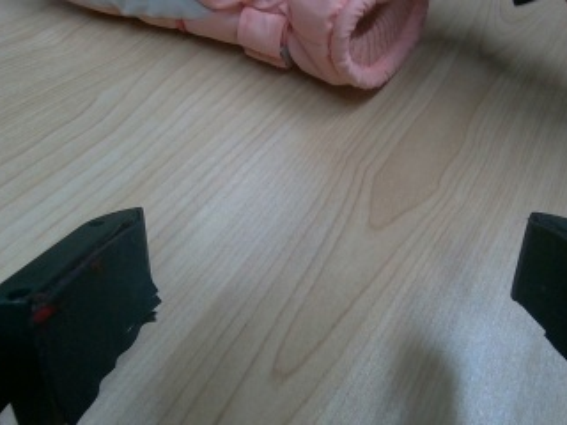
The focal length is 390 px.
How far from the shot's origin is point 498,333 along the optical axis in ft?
0.367

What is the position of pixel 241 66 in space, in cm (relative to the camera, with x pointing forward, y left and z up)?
(18.5, 2.0, 7.0)

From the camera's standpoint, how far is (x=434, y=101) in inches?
6.84

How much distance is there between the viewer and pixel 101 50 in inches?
7.48

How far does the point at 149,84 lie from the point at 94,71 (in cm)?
2.8

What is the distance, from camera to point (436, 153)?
0.155 meters

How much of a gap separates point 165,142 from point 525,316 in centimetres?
14.1

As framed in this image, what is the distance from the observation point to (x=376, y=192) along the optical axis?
0.142m

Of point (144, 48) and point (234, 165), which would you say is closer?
point (234, 165)

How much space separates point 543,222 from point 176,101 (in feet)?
0.475

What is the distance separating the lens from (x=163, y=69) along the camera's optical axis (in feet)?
0.598

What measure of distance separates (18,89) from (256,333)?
0.501 feet

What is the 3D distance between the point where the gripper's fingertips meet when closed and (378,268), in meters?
0.023

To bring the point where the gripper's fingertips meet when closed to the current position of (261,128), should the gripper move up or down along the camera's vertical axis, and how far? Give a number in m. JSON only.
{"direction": "up", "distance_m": 0.043}

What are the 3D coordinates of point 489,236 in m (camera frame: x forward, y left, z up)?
(0.132, -0.072, -0.008)

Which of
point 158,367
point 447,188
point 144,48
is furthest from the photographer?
point 144,48

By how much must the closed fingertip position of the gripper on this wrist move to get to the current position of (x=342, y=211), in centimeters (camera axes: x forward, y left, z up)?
(2.4, -0.8, 0.8)

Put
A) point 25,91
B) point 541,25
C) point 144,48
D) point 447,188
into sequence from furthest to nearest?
point 541,25
point 144,48
point 25,91
point 447,188

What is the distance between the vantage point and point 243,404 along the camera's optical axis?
100 mm

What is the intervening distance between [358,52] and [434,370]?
127 mm

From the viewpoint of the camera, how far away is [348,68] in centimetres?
15.4

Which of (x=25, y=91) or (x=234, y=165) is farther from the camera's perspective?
(x=25, y=91)

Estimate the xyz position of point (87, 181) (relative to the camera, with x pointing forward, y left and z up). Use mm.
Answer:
(142, 71, 11)

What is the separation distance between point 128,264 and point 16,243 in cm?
7.1

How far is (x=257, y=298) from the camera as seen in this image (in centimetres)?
11.7

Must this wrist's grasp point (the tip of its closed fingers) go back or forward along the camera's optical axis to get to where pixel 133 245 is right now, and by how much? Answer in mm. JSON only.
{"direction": "back", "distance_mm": 31}

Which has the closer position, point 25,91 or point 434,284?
point 434,284
